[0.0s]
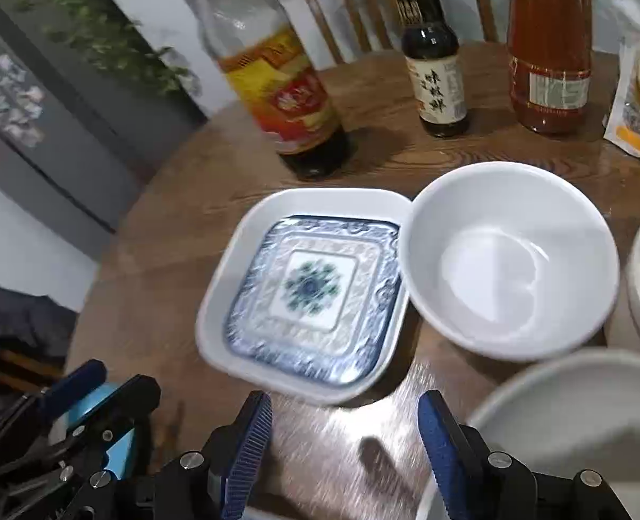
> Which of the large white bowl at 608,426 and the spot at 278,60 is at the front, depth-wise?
large white bowl at 608,426
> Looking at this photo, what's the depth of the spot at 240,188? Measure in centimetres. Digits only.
33.8
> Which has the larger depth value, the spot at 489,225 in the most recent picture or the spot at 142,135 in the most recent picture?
spot at 142,135 in the most recent picture
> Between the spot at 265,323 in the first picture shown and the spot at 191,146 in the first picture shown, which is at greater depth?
spot at 191,146 in the first picture shown
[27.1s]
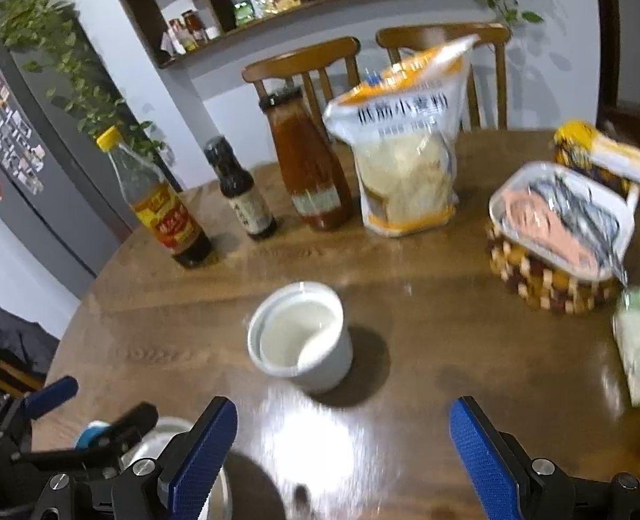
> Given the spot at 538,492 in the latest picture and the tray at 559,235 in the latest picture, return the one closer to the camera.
spot at 538,492 in the latest picture
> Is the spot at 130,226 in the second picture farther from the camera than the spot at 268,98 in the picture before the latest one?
yes
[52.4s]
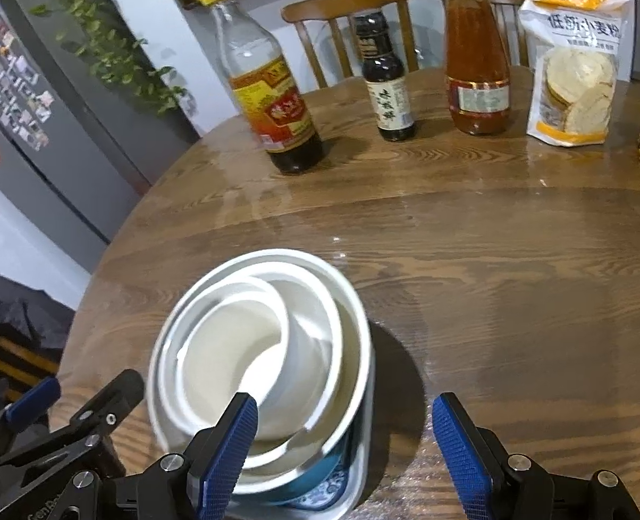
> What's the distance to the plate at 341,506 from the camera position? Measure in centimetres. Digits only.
14.4
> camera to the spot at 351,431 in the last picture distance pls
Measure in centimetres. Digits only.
16.9
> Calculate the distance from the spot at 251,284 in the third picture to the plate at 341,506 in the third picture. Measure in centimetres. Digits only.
13.3
